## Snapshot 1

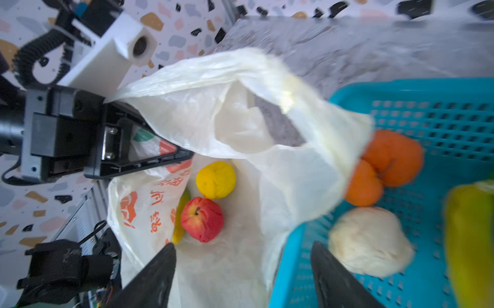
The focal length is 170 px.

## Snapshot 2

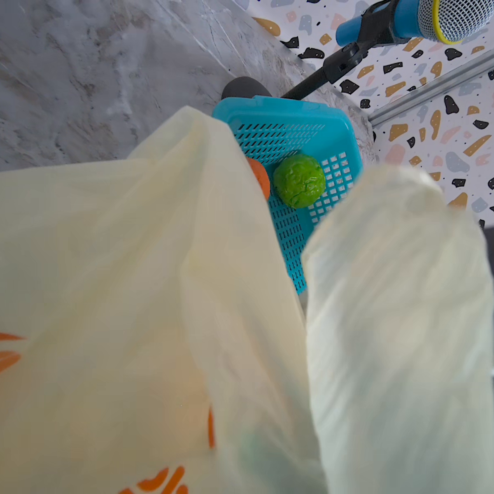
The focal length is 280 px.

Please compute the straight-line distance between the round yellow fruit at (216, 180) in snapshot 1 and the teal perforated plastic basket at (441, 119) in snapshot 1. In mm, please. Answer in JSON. {"estimate_mm": 307}
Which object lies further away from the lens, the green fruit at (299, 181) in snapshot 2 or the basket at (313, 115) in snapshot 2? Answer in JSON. {"estimate": "green fruit"}
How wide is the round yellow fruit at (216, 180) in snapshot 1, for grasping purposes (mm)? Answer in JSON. {"estimate_mm": 73}
